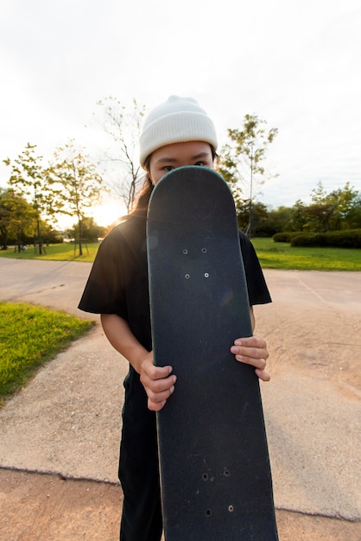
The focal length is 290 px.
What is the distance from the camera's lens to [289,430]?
6.88 ft

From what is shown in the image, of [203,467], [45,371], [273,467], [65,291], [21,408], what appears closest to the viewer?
[203,467]

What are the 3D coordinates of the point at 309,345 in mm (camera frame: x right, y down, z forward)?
(1600, 926, 3555)

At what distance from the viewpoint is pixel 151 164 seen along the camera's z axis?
1.27 meters

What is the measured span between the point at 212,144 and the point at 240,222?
35.5 meters

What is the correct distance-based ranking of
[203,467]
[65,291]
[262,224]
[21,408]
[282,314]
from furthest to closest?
[262,224], [65,291], [282,314], [21,408], [203,467]

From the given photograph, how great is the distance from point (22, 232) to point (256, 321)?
26.2 metres

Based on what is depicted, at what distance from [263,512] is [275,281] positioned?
6700 mm

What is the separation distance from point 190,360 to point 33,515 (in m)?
1.34

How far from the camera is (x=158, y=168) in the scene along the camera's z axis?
4.03 ft

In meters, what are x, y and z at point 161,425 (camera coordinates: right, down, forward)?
(-0.07, 0.55, 1.02)

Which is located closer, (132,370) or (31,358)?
(132,370)

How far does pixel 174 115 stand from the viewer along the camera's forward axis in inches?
48.5

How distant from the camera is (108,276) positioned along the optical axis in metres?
1.16

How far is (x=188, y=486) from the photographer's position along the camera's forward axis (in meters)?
1.03

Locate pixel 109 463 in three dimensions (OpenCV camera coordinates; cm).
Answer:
(-45, 123, 183)

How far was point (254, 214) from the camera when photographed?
43.2 metres

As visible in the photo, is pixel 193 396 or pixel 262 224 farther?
pixel 262 224

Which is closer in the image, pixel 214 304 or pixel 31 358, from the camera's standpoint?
pixel 214 304

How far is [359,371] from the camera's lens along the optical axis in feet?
9.53

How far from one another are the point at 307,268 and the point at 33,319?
8.23 meters

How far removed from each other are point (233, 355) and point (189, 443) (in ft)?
1.16

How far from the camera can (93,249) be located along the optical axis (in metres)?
23.5
